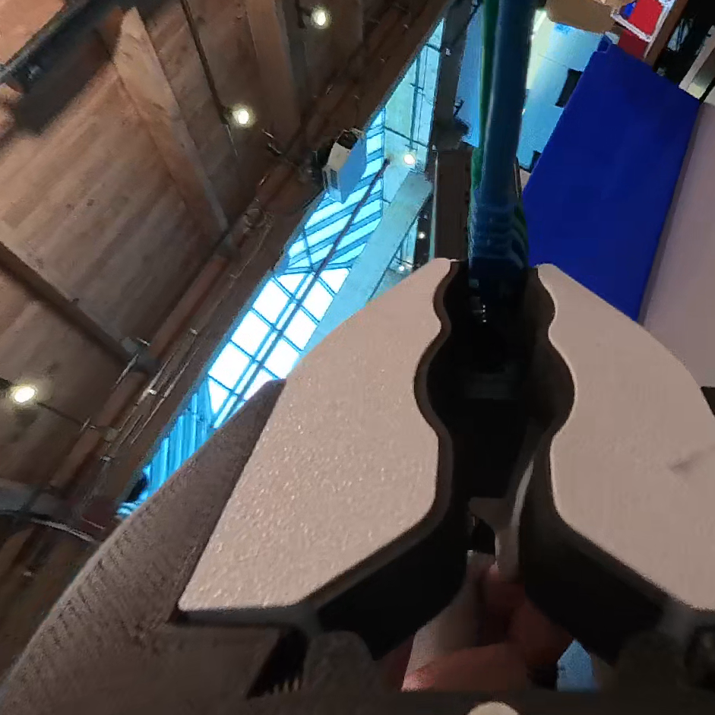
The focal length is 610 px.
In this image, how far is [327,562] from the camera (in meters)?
0.072

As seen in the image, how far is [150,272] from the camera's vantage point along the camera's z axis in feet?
17.916

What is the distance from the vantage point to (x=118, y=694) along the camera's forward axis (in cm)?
6.5

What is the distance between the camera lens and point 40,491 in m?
5.105

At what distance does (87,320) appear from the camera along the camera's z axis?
182.04 inches

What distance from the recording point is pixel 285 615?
6.8 centimetres

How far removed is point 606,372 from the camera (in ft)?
0.295

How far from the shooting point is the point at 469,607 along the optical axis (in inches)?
7.73

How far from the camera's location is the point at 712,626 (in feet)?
0.190
